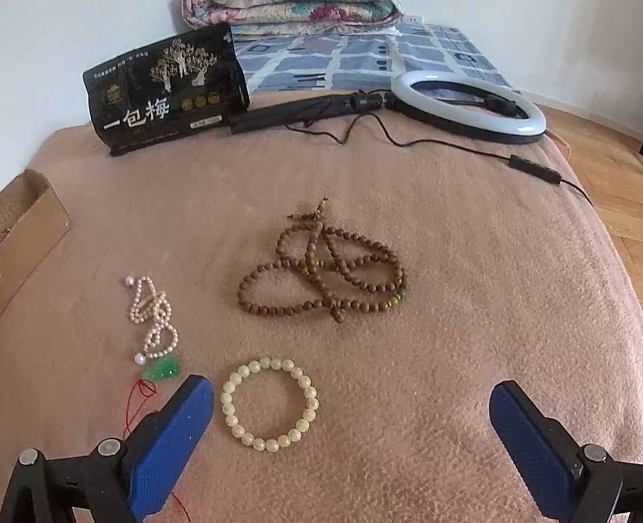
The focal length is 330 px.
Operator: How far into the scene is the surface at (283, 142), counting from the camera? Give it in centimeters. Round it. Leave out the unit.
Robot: 39
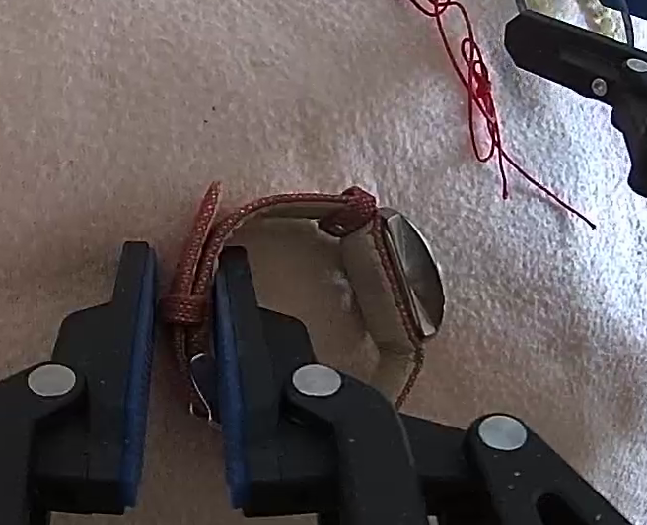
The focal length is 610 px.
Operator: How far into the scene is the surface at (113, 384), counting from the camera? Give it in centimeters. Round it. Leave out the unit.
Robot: 8
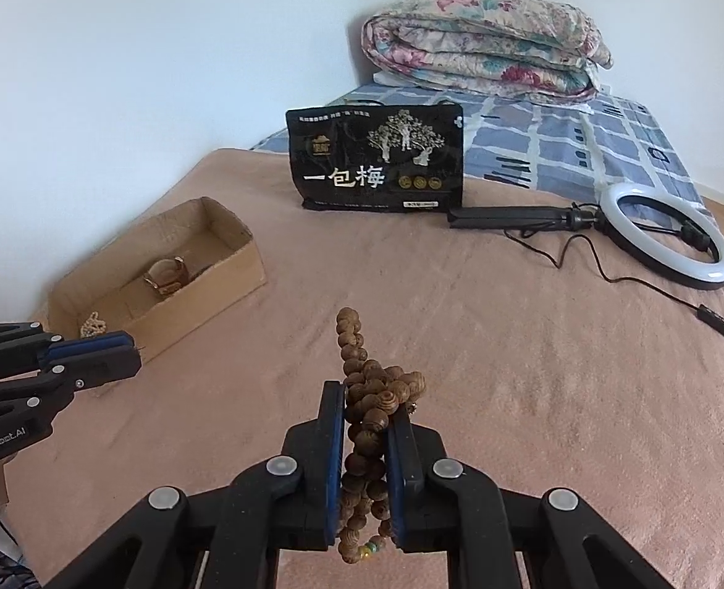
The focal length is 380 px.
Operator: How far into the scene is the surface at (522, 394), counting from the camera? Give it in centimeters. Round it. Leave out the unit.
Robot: 30
